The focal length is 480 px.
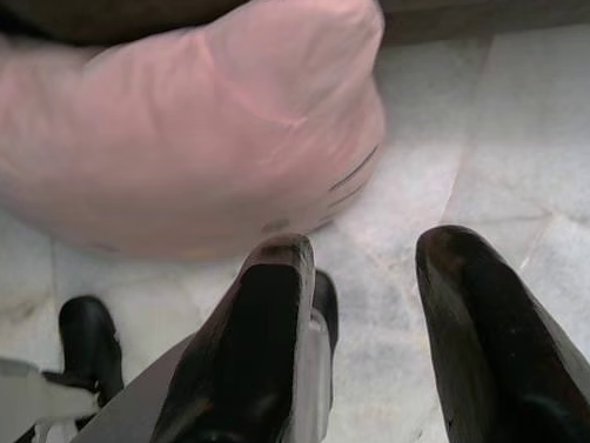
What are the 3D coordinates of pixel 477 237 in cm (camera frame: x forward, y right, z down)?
(8.7, 3.4, 0.3)

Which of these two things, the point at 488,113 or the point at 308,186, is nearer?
the point at 308,186

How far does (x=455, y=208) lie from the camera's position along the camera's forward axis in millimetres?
619

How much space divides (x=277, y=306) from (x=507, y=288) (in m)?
0.034

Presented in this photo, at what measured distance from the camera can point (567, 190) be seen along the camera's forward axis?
620 millimetres

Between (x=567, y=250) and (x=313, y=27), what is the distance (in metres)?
0.480

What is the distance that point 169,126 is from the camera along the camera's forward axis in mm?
384

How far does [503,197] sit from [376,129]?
0.787ft

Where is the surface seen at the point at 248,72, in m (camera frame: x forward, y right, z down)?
(0.361, -0.035, -0.115)

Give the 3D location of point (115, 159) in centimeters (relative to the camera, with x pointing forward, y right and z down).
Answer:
(39.4, -14.6, -5.2)

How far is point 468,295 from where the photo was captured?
69 mm

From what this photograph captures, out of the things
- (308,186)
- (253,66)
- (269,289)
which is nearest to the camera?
(269,289)

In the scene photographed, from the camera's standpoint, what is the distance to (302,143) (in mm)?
417

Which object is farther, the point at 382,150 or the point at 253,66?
the point at 382,150

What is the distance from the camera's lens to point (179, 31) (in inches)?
14.79

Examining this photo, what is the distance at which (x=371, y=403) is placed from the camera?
0.608 meters

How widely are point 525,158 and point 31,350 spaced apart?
2.347 feet

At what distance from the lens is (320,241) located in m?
0.630

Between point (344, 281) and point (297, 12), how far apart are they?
37.3 centimetres

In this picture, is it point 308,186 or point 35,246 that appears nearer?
point 308,186

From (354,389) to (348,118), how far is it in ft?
1.183

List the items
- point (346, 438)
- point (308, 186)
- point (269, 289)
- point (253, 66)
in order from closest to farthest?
point (269, 289) < point (253, 66) < point (308, 186) < point (346, 438)

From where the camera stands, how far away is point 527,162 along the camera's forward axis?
24.43 inches
